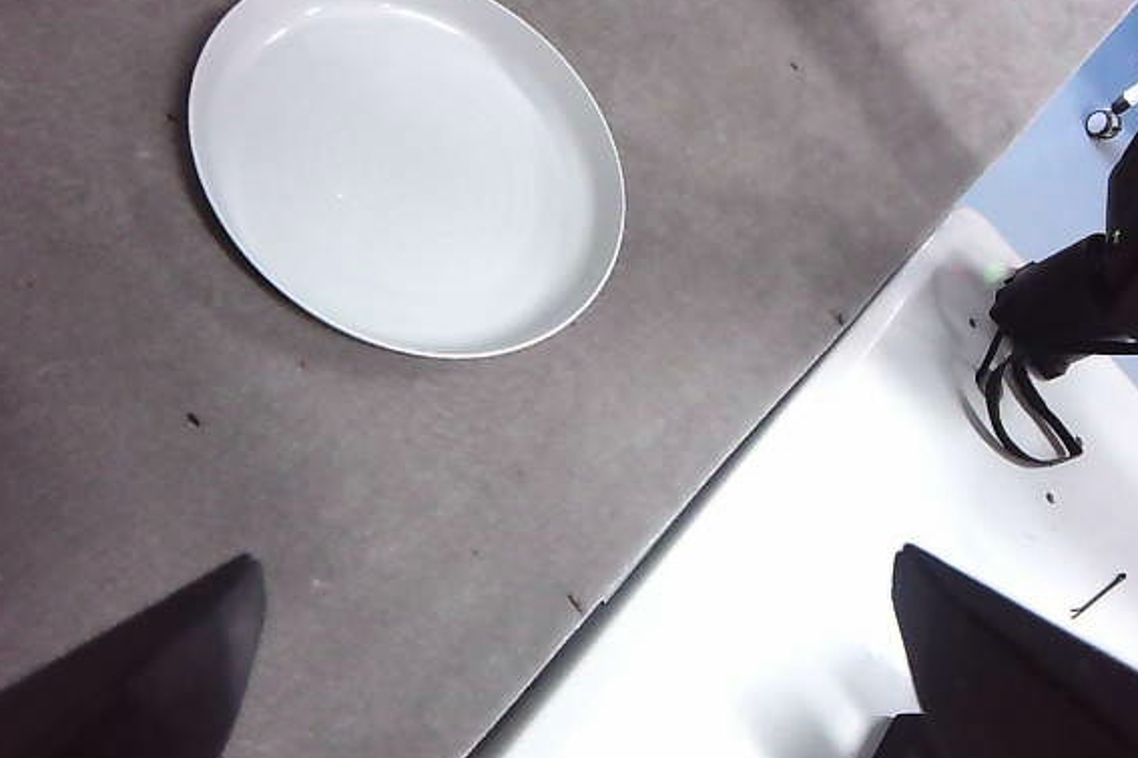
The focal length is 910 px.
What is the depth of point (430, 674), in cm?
33.0
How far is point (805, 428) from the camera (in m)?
0.45
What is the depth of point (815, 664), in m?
0.41
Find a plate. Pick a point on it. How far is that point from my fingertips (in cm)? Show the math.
Where the fingertips would meet: at (588, 574), depth ≈ 12.3 cm
Plate: at (406, 153), depth ≈ 39.6 cm
Forward = object depth - fingertip depth = 39.6 - 12.3 = 27.3 cm
Right of the fingertips ≈ -7.7 cm
Down from the fingertips ≈ -11.8 cm
Distance = sqrt(forward^2 + right^2 + down^2) = sqrt(27.3^2 + (-7.7)^2 + (-11.8)^2) = 30.7 cm
